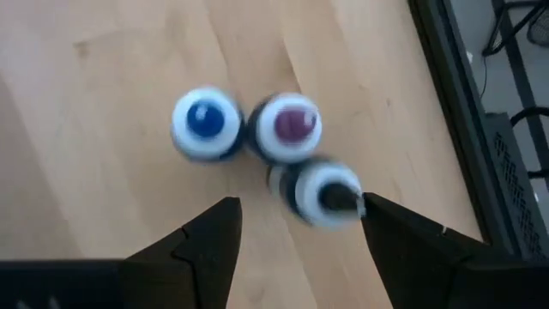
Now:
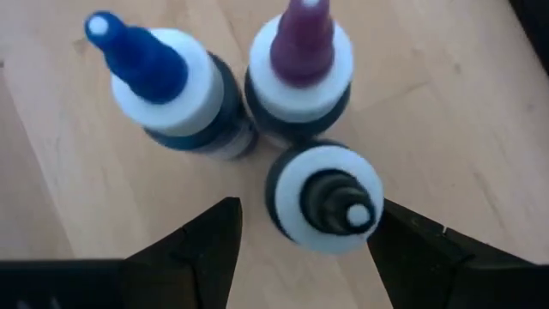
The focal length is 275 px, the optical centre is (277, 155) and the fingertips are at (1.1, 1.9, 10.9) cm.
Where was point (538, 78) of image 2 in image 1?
[438, 114]
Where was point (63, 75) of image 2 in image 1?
[63, 73]
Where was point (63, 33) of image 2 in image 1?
[65, 35]
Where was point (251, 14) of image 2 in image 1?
[239, 37]
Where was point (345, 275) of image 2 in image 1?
[299, 250]
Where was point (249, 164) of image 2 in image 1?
[229, 166]
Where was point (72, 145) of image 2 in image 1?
[70, 138]
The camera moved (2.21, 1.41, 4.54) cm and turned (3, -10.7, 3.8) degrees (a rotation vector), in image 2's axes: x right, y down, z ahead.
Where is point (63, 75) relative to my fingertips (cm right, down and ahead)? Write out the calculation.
Same point in image 1: (63, 73)
Lens distortion: small
Without the rotation = (63, 73) rotated by (-3, 10.7, -3.8) degrees = (134, 108)
Parallax in x = 134 - 63 = 71 px
Pixels from centre = 134 - 277 = -143 px
Depth = (focal length * move right - pixels from centre * move ahead) / parallax = (275 * 2.21 - (-143) * 4.54) / 71 = (607.75 - (-649.22)) / 71 = 1256.97 / 71 = 17.7 cm
Right of the camera: about -14.0 cm
Down from the camera: about -5.3 cm
Offset = (right, down, depth) - fingertips = (-14.0, -5.3, 17.7) - (1.1, 1.9, 10.9) = (-15.1, -7.2, 6.8) cm
Between the fingers? no
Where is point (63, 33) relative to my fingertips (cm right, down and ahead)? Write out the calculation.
Same point in image 1: (65, 35)
Lens distortion: small
Without the rotation = (65, 35) rotated by (-3, 10.7, -3.8) degrees = (134, 75)
Parallax in x = 134 - 63 = 71 px
Pixels from centre = 134 - 277 = -143 px
Depth = (focal length * move right - pixels from centre * move ahead) / parallax = (275 * 2.21 - (-143) * 4.54) / 71 = (607.75 - (-649.22)) / 71 = 1256.97 / 71 = 17.7 cm
Right of the camera: about -14.0 cm
Down from the camera: about -8.0 cm
Offset = (right, down, depth) - fingertips = (-14.0, -8.0, 17.7) - (1.1, 1.9, 10.9) = (-15.1, -9.9, 6.8) cm
Between the fingers? no
